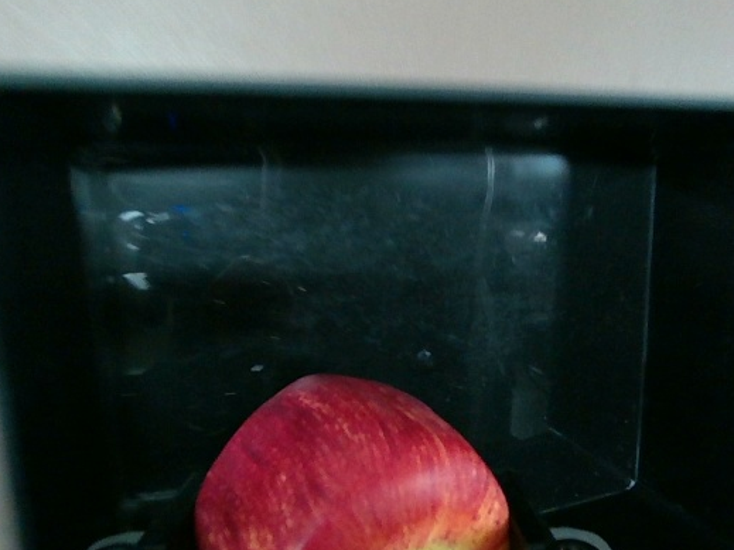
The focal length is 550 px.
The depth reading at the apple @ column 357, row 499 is 12.2cm.
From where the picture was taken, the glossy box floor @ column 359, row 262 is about 27.3cm away.
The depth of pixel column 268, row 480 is 12.8cm.
